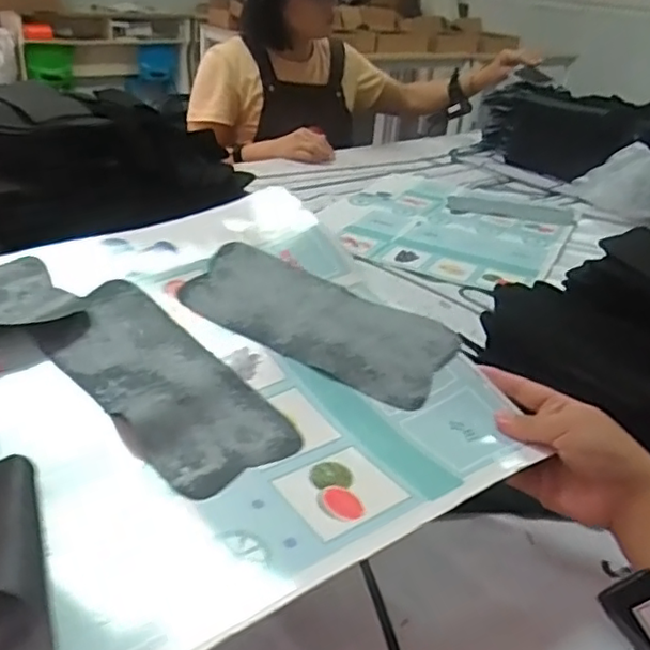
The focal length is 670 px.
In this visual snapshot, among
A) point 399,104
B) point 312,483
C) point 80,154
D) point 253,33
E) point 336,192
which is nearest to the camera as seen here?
point 312,483

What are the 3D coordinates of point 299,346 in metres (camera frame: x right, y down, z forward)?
(-0.021, 0.018, 0.547)

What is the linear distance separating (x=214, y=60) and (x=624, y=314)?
119.7 centimetres

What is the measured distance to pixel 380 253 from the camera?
1.03 m

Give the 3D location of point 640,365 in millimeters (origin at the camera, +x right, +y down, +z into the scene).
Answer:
(322, 41, 679)

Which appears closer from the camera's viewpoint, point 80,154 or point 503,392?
point 503,392

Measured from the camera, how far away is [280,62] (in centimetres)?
162.1

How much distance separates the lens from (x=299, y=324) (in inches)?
22.24

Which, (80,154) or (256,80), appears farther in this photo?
(256,80)

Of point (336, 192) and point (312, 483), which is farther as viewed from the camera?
point (336, 192)

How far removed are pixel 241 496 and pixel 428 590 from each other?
16.3 cm

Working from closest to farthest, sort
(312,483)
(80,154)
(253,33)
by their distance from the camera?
(312,483) < (80,154) < (253,33)

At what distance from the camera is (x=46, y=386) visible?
474 millimetres

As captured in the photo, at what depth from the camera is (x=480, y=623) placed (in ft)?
1.52

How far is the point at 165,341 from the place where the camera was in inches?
20.90

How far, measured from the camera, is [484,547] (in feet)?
1.68

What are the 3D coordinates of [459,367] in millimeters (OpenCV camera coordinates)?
(109, 34, 539)

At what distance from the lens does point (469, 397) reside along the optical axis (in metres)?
0.51

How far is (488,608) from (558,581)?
0.06 m

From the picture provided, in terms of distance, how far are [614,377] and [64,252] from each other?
528 mm

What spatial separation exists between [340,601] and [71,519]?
0.19 metres

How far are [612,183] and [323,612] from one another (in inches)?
44.23

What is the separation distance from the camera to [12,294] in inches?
21.10
